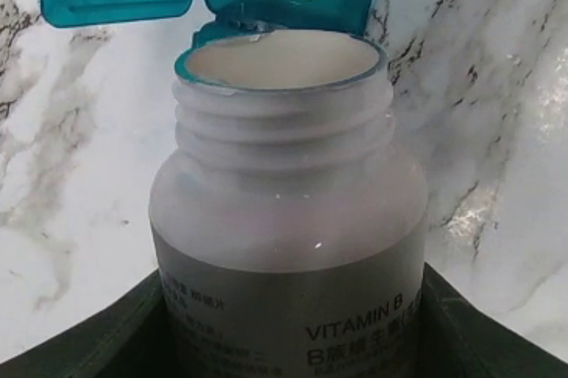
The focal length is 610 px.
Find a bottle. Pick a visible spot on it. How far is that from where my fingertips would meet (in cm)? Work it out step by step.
Where the fingertips would meet: at (302, 270), depth ≈ 14.9 cm
Bottle: at (287, 197), depth ≈ 9.3 cm
Ahead = object depth - fingertip depth = 9.3 - 14.9 = -5.6 cm
Right of the fingertips ≈ 0.0 cm
Down from the fingertips ≈ -1.8 cm
Distance = sqrt(ahead^2 + right^2 + down^2) = sqrt((-5.6)^2 + 0.0^2 + (-1.8)^2) = 5.9 cm
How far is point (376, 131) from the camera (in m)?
0.10
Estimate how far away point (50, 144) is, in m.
0.19
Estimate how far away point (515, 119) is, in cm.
16.4
